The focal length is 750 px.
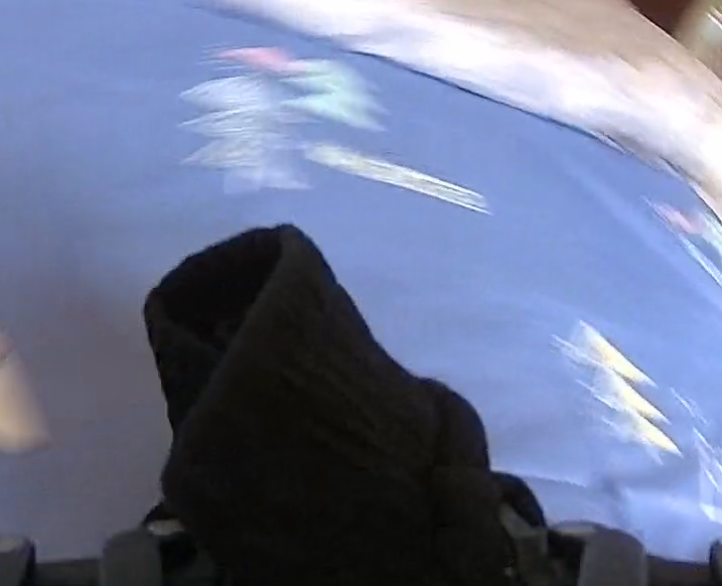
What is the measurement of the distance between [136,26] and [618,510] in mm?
576

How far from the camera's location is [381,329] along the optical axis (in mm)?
450

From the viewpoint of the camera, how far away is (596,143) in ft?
3.116

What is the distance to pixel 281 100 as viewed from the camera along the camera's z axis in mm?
653

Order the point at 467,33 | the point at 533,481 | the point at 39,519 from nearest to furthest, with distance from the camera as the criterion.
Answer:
the point at 39,519 < the point at 533,481 < the point at 467,33

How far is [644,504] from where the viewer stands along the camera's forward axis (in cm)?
42.1

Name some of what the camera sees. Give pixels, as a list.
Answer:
- black pants (313, 423)

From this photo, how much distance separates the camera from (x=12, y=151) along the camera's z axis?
0.431 metres

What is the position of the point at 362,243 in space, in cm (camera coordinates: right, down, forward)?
(0.1, -3.4, 52.0)

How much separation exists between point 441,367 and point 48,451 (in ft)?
0.785

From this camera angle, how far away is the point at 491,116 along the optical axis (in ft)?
2.793

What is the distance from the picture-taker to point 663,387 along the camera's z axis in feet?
1.782

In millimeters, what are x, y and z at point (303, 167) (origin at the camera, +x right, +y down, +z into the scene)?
(-44, -96, 569)

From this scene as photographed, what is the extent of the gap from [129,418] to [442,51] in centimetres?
63.9

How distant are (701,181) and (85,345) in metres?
0.948

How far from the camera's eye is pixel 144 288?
39.0 centimetres

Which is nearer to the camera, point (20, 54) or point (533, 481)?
point (533, 481)
